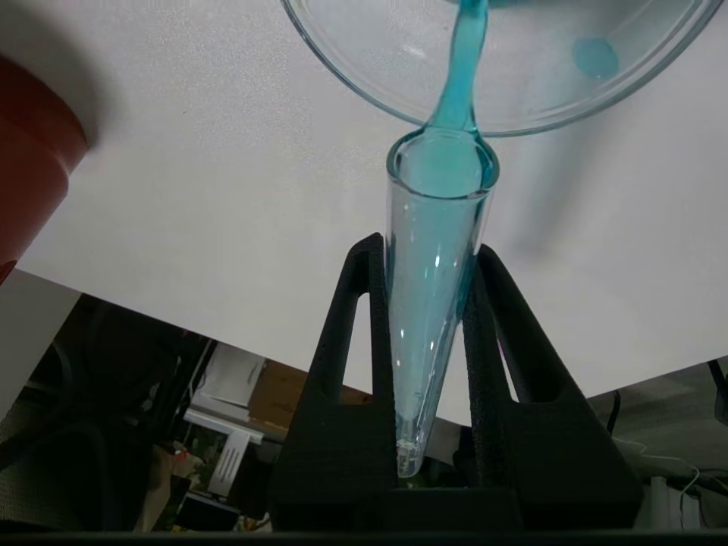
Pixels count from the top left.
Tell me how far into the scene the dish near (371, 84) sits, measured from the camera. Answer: around 125 millimeters
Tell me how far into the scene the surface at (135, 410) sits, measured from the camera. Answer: around 1341 millimeters
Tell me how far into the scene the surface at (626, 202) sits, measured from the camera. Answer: around 186 millimeters
